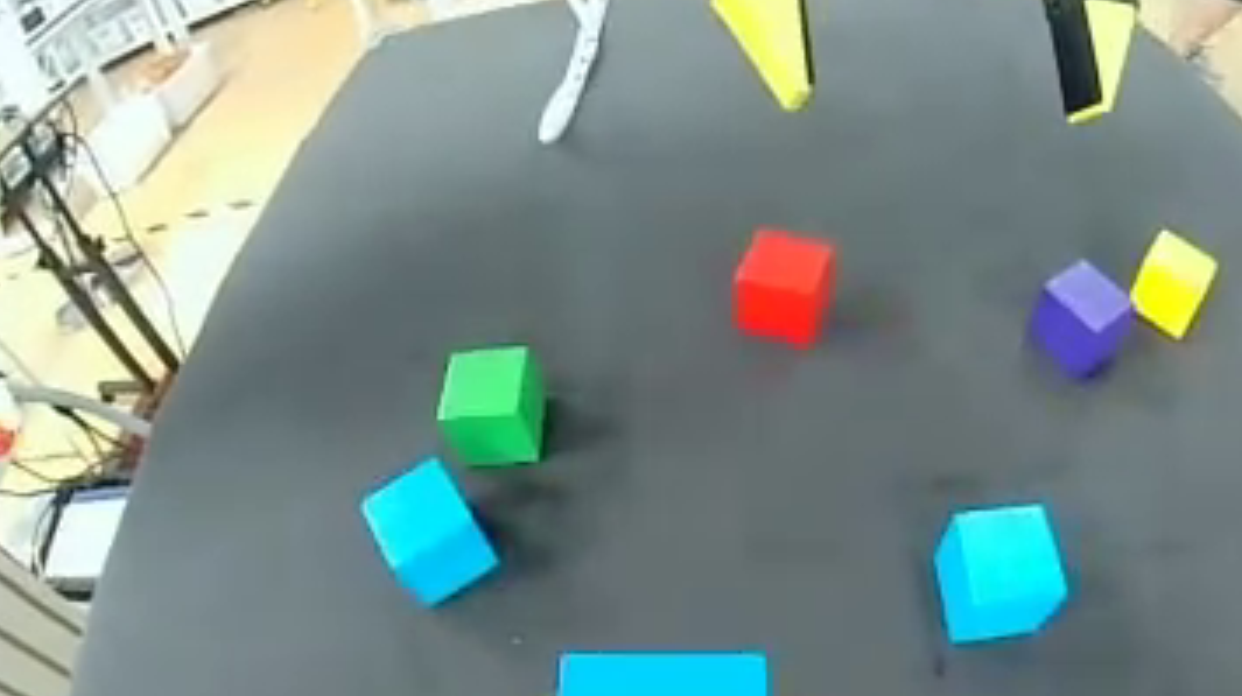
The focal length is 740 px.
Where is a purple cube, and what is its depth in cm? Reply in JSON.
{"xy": [1082, 316], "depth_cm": 24.9}
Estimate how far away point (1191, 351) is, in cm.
27.2
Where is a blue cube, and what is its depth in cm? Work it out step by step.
Position in the image: (425, 526)
Opposite edges: (397, 481), (458, 588)
Apparent size = √((458 - 397)² + (588 - 481)²) = 123 px
Physical size ≈ 3.9 cm
Distance from the camera = focal length × physical size / apparent size = 740 × 3.9 / 123 = 23.5 cm
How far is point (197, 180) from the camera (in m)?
2.016
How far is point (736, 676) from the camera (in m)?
0.103
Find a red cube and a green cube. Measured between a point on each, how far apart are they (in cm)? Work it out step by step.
Red cube: at (781, 292), depth ≈ 26.9 cm
Green cube: at (495, 386), depth ≈ 24.7 cm
Gap across the image ≈ 10.7 cm
Depth gap = 26.9 - 24.7 = 2.2 cm
Distance = √(gap across the image² + depth gap²) = √(10.7² + 2.2²) = 10.9 cm
